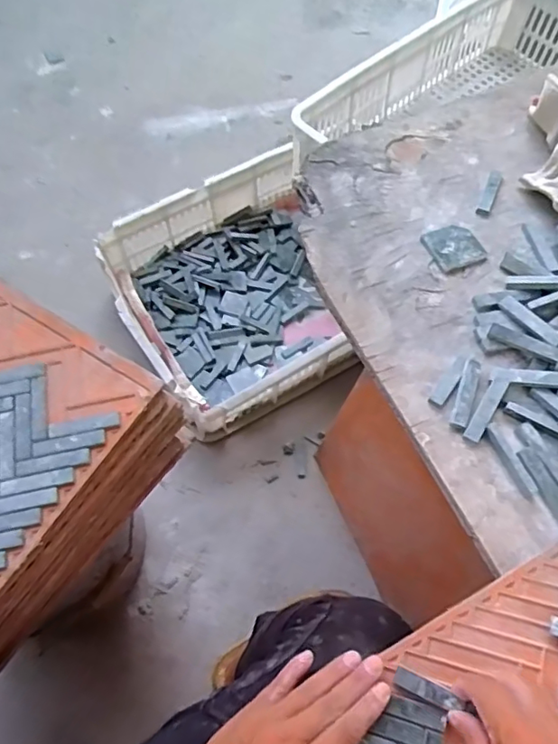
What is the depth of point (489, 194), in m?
0.618
